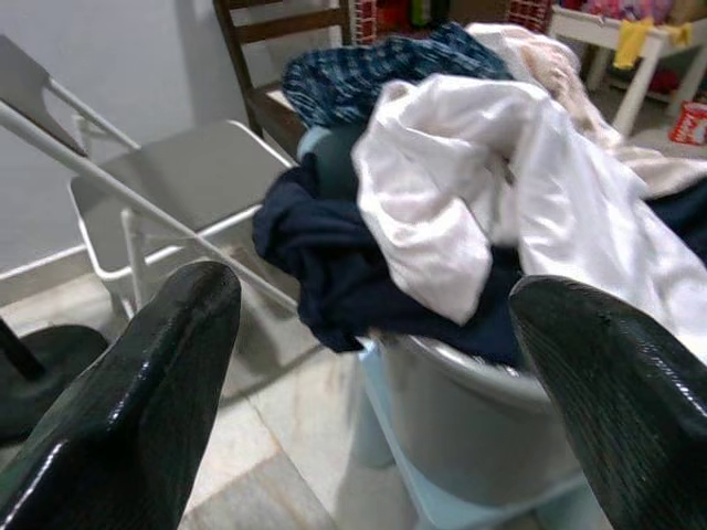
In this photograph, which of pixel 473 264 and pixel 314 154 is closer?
pixel 473 264

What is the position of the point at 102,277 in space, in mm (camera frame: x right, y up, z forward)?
(-408, -17, 718)

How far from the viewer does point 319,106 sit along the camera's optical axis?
0.481 m

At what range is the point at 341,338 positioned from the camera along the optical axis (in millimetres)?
399

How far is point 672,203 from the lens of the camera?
0.424 m

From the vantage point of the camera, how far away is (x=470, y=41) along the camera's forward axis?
0.414 metres

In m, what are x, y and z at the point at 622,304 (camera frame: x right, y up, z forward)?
(0.045, -0.006, 0.077)

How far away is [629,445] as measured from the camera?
66 mm

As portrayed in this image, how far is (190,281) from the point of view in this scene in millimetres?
86

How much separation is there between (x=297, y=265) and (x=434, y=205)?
0.130m

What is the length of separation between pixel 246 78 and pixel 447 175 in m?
1.003

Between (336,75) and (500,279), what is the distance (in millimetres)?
247

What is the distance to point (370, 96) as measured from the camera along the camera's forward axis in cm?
43.7

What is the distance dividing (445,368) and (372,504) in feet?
2.087

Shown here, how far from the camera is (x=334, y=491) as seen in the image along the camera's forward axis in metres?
0.865

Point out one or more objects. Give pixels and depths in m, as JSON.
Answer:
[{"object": "grey folding chair", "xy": [187, 182], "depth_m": 0.869}]

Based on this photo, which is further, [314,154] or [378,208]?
[314,154]

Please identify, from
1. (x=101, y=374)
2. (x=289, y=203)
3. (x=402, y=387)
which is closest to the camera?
(x=101, y=374)
